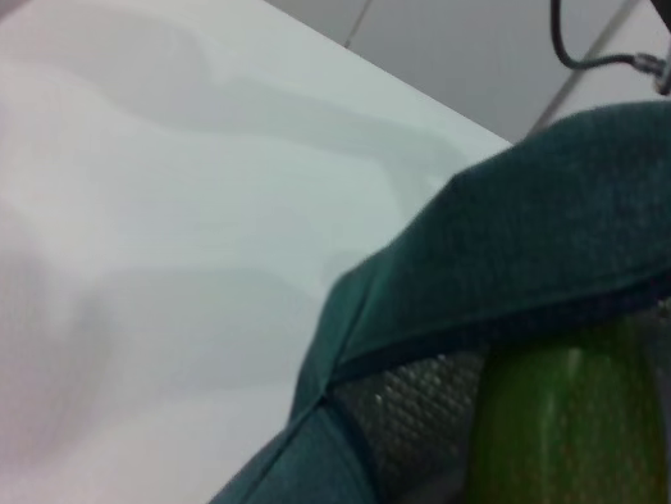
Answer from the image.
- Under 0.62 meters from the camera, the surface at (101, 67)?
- yes
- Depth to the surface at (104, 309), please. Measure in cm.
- 33.9 centimeters
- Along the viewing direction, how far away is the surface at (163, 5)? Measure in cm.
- 54.8 centimeters
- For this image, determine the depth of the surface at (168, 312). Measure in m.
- 0.355 meters
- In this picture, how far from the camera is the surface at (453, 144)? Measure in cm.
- 62.4 centimeters
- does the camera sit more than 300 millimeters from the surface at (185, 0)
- yes
